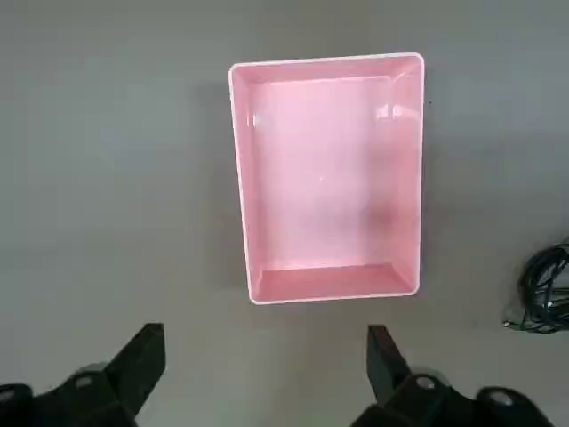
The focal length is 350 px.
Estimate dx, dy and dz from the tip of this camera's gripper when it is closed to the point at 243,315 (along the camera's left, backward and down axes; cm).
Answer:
(6.7, -45.2, 12.0)

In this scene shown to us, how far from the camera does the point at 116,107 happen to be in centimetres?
52.6

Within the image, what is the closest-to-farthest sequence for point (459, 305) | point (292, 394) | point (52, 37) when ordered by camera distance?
point (52, 37)
point (459, 305)
point (292, 394)

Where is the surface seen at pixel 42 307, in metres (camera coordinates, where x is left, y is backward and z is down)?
(0.430, -0.603, 0.157)

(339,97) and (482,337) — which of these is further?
(482,337)

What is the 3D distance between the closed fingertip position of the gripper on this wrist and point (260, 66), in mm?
366

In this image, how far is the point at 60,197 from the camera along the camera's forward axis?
0.56 m

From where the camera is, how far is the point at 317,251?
582mm

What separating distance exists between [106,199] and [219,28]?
319 mm

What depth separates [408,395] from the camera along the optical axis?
0.298ft

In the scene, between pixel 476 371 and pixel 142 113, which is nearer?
pixel 142 113

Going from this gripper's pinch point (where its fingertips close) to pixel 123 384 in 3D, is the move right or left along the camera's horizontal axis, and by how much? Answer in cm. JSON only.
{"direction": "left", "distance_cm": 4.3}

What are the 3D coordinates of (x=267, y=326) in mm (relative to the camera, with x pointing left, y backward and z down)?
(34, -614, 191)

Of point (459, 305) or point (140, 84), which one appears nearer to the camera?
point (140, 84)

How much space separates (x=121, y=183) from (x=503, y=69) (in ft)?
2.02

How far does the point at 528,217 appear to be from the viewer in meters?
0.57

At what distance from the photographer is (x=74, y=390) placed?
3.65 inches

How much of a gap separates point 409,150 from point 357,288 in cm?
21.3

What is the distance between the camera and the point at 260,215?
566 millimetres

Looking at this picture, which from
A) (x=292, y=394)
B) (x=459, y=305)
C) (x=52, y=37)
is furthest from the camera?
(x=292, y=394)

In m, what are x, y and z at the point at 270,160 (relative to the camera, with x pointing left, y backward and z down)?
(0.024, -0.547, -0.092)

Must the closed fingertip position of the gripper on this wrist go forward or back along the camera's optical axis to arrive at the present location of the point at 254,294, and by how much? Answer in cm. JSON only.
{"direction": "forward", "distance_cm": 33.5}

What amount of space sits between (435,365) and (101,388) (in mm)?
669

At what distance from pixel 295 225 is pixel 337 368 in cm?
28.4

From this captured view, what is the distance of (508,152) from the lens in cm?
54.4

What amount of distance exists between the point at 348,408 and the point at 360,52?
62.8 centimetres

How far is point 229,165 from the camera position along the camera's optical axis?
1.789 feet
